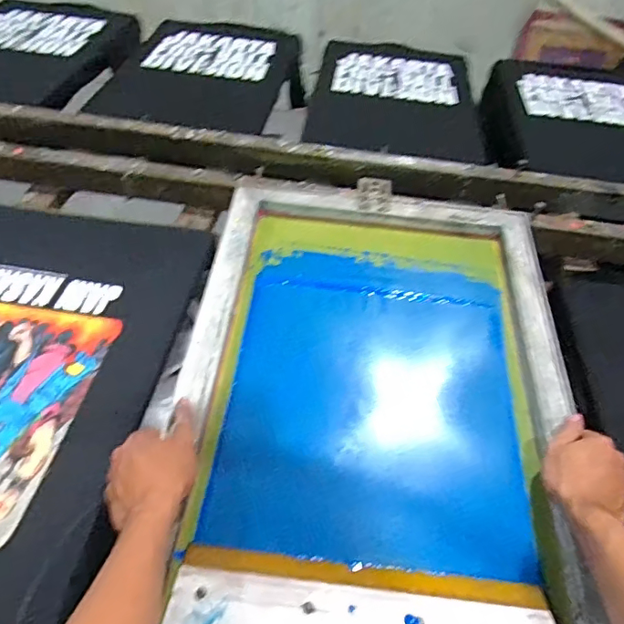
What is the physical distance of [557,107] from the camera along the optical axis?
1239 millimetres

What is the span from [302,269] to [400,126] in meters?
0.69

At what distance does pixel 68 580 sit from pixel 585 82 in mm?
1542

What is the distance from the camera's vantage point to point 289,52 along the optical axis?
53.68 inches

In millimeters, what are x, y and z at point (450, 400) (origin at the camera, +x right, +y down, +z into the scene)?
(185, 118, 681)

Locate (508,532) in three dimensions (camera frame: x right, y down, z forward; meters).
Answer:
(0.212, 0.238, 0.548)

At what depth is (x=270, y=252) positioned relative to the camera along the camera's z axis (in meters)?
0.78

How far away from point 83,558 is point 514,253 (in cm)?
70.9

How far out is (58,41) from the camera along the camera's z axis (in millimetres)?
1322

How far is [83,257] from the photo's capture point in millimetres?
923

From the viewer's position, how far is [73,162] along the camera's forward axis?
0.93m

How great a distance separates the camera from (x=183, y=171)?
919mm

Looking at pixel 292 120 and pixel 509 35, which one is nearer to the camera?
pixel 292 120

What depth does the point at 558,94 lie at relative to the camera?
4.253 ft

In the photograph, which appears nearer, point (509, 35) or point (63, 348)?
point (63, 348)

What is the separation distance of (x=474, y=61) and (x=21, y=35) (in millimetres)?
1888

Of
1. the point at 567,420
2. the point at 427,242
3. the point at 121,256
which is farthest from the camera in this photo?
the point at 121,256

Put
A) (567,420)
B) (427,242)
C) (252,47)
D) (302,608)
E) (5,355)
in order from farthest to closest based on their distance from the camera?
1. (252,47)
2. (427,242)
3. (5,355)
4. (567,420)
5. (302,608)

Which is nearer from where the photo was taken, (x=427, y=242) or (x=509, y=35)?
(x=427, y=242)

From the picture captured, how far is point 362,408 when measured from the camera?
2.263 feet

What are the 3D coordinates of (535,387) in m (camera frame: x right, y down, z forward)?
(0.280, 0.095, 0.639)

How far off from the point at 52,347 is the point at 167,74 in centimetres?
91.3

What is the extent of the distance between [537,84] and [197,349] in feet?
3.92
